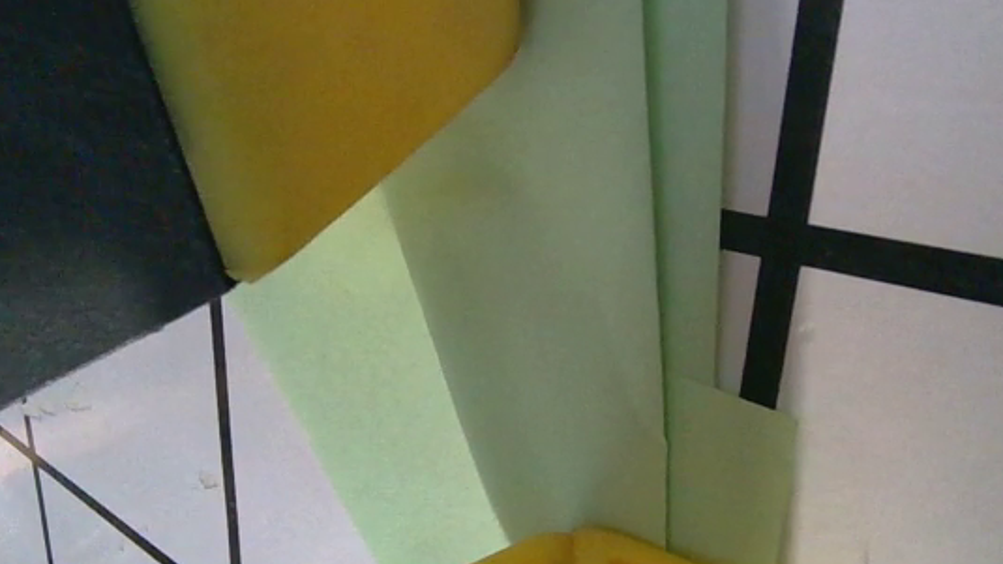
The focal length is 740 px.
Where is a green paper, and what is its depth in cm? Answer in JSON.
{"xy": [735, 465], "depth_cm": 7.6}
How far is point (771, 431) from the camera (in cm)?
7.5
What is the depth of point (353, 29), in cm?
6.1
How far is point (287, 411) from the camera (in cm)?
12.7
